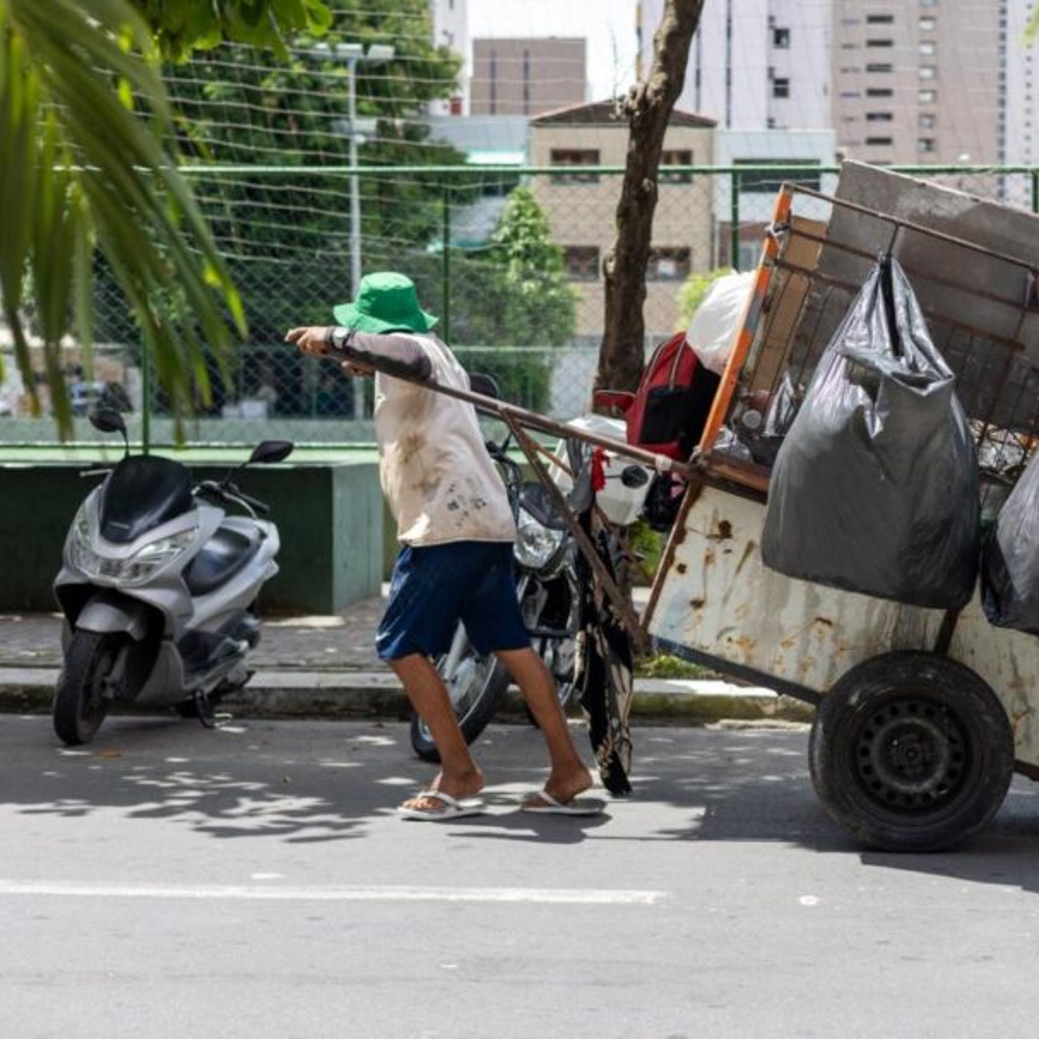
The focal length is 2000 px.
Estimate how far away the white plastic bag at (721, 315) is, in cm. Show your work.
Edges: (750, 270), (715, 373)
Physical size ≈ 35.2 cm
Apparent size = √((750 − 715)² + (373 − 270)²) = 109 px
Depth = focal length × physical size ÷ apparent size = 2000 × 35.2 ÷ 109 = 645.9 cm
